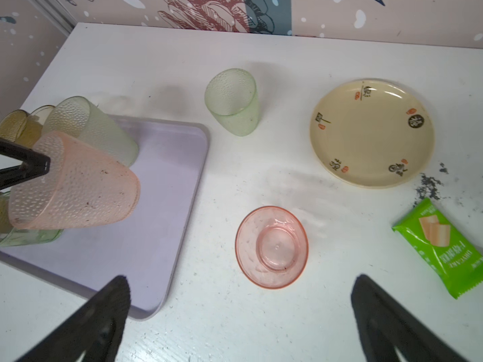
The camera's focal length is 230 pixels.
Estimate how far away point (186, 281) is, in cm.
30.9
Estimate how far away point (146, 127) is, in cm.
42.1
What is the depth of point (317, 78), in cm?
37.3
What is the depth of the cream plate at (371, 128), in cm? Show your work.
Actual span ≈ 14.8 cm
Edges: (372, 80), (372, 187)
Apparent span = 187 − 80 = 107 px
Distance from the camera = focal length × actual span ÷ apparent span = 230 × 14.8 ÷ 107 = 31.8 cm
